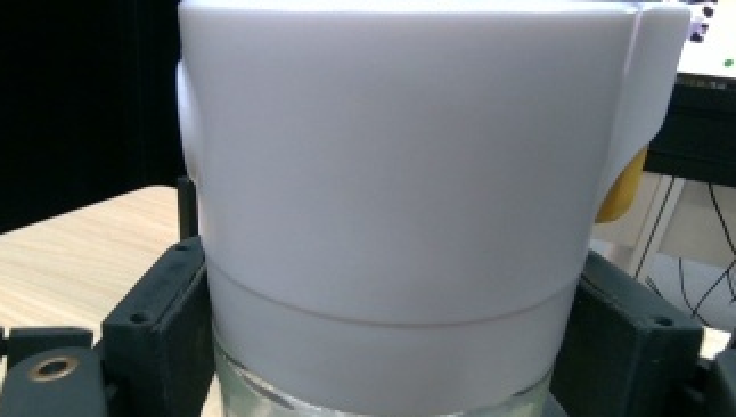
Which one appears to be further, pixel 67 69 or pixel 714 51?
pixel 714 51

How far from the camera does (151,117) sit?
154.7 centimetres

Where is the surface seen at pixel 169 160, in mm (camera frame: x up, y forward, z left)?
(161, 1624, 667)

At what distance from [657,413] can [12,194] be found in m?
1.523

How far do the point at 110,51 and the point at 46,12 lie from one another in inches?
9.02

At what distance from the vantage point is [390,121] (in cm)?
4.5

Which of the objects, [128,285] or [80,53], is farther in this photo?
[80,53]

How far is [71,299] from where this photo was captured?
1.353 feet

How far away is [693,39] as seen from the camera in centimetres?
173.9

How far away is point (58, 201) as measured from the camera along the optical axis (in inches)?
54.58

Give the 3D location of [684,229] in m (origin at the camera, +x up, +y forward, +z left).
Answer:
(-0.064, 1.560, -0.946)

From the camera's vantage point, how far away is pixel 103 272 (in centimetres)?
46.1

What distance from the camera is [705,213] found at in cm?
152.7

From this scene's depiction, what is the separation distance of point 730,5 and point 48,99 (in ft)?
6.774

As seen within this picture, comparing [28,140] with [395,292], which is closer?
[395,292]

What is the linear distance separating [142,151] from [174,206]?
1.050 metres

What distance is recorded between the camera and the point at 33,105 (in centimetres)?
124.8

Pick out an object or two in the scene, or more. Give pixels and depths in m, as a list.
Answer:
- white-capped jar (415,242): 0.049 m
